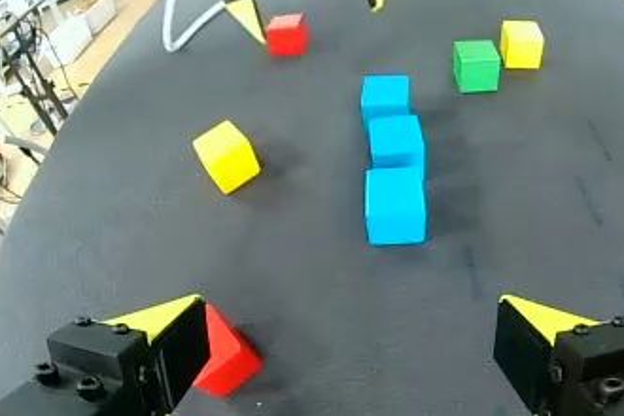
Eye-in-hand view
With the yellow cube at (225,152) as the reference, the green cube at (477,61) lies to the right in the picture.
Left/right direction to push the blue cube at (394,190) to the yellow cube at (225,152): left.
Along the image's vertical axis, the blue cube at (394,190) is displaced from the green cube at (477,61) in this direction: down.
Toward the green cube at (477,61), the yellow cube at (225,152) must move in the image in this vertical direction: up.
